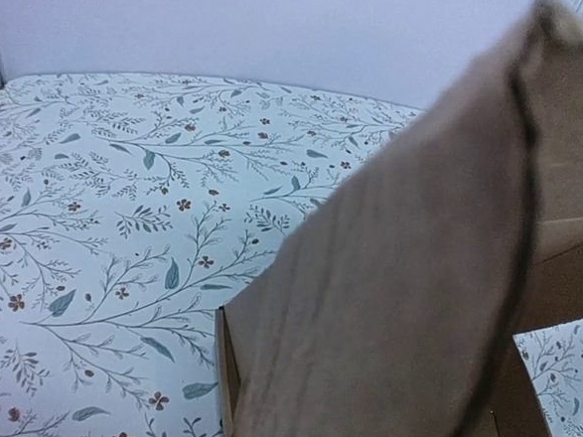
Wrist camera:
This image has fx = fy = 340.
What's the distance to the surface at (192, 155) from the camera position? approximately 16.6 inches
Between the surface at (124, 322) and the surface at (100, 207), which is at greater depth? the surface at (100, 207)
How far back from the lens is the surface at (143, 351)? approximately 9.8 inches
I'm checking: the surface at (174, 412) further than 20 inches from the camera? no
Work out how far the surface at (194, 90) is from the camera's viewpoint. approximately 20.9 inches
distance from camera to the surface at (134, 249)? approximately 12.3 inches
